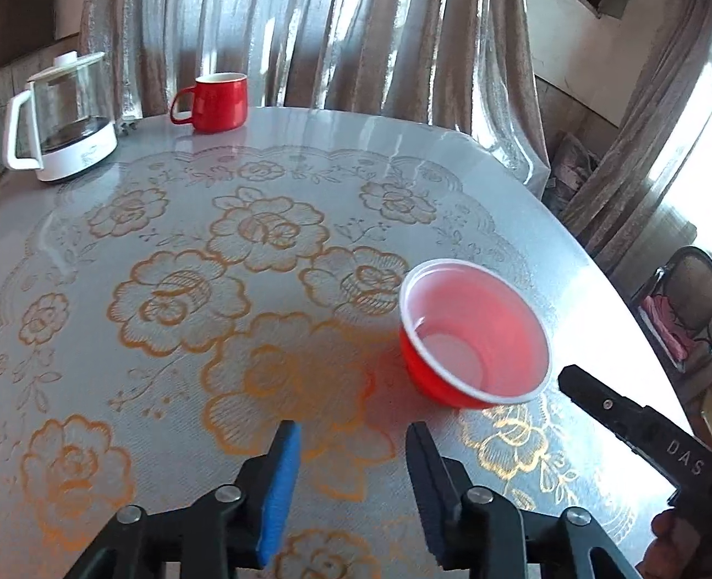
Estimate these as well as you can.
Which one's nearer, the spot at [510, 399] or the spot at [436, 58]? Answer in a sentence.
I'd say the spot at [510, 399].

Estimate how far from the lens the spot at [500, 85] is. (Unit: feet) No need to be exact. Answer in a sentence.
That's 5 ft.

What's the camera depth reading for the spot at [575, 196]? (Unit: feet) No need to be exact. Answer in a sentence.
It's about 6 ft away.

